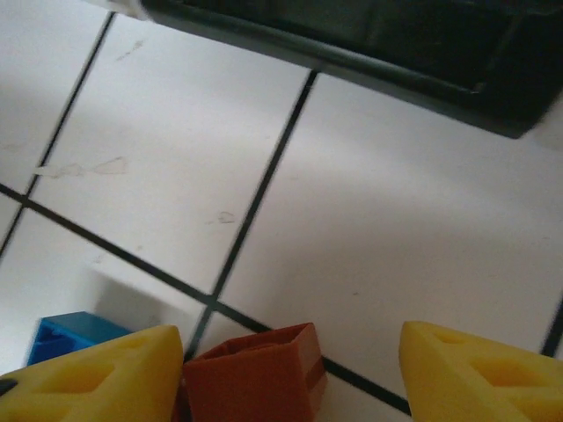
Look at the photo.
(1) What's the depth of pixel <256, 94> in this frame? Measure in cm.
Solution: 13.2 cm.
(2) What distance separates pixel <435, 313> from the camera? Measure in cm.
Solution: 10.7 cm.
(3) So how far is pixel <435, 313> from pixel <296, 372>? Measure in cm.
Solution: 5.1 cm.
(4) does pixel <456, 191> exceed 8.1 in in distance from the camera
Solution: Nope.
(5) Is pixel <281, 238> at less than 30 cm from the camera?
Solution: Yep.
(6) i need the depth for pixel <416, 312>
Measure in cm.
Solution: 10.8 cm.
